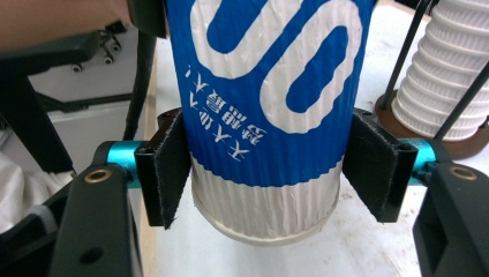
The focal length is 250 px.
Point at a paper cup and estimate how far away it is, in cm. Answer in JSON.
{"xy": [269, 54], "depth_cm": 6.5}
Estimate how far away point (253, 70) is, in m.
0.067
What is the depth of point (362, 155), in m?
0.091
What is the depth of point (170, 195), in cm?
8.4
